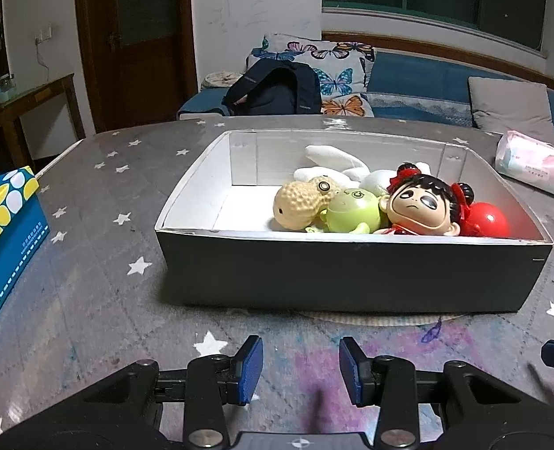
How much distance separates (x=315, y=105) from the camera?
1.314m

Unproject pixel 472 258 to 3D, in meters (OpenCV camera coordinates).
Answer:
(0.126, 0.018, 0.190)

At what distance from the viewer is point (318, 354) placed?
0.678 feet

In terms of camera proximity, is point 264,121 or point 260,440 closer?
point 260,440

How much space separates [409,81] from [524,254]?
1.822 m

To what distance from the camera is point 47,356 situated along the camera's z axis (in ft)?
0.685

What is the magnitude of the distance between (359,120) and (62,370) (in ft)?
1.957

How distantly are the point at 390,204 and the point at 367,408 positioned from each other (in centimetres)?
15.2

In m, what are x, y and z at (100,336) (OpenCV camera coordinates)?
(-0.140, 0.082, 0.226)

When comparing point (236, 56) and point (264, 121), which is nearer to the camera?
point (264, 121)

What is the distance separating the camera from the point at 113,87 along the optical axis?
2089 mm

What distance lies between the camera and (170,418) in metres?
0.171

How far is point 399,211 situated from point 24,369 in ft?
1.070

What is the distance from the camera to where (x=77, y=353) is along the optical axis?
213 millimetres

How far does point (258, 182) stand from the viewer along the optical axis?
1.259 ft

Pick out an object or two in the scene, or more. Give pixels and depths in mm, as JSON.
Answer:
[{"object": "red ball", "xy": [488, 221], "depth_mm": 222}, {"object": "dark open box", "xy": [344, 276], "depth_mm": 208}, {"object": "white plush", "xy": [335, 159], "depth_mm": 339}, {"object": "dark bag", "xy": [273, 89], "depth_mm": 1303}, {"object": "tan peanut toy", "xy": [300, 208], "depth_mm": 281}, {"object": "green frog toy", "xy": [353, 217], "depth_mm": 258}]

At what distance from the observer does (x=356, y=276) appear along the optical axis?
0.207 m

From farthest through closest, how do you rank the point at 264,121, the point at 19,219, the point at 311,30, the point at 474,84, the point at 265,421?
the point at 311,30 > the point at 474,84 > the point at 264,121 > the point at 19,219 > the point at 265,421
